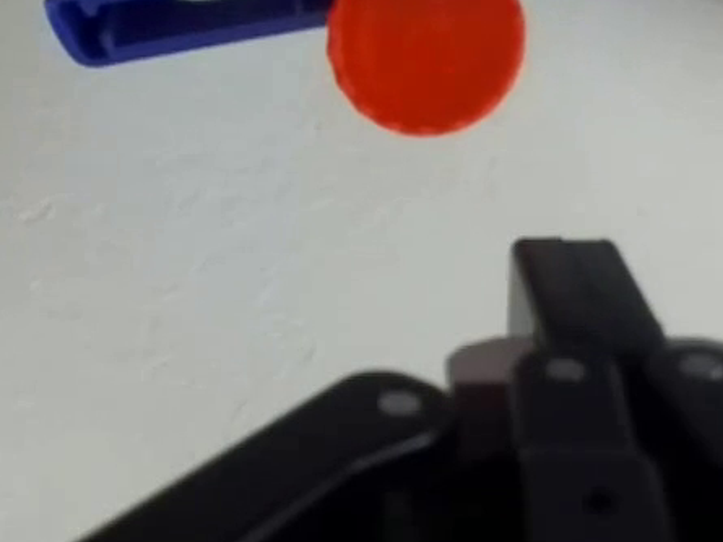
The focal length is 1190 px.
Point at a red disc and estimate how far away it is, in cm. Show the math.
Location: (424, 38)
Opposite edges: (329, 57), (524, 25)
Span in the image = √((524 − 329)² + (57 − 25)²) = 198 px
Real span ≈ 3.1 cm
Depth = focal length × real span ÷ span in the image = 1190 × 3.1 ÷ 198 = 18.6 cm
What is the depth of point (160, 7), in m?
0.207
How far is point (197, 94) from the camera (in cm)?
36.2
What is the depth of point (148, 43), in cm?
20.6
